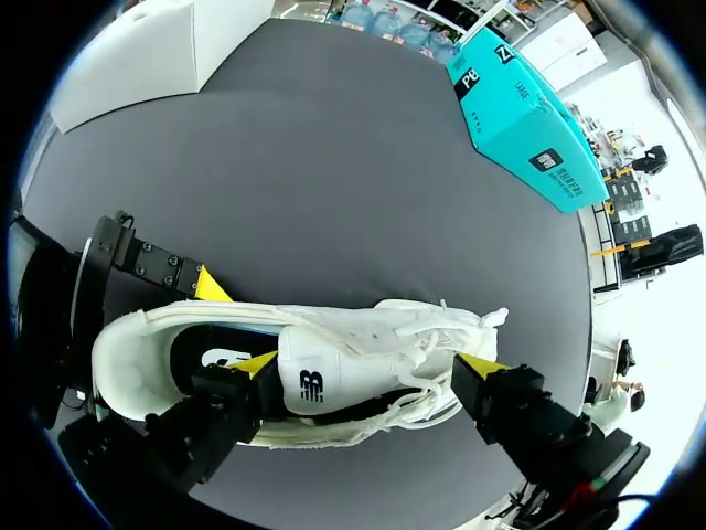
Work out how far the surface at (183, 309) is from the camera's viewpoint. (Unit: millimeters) 86 millimeters
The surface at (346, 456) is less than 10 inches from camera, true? Yep
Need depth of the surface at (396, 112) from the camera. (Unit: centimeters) 25.9 centimeters
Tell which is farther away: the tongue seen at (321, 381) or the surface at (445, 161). The surface at (445, 161)
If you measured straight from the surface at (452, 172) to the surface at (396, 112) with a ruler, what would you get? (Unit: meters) 0.114 meters
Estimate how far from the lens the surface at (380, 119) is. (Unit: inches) 9.6 inches
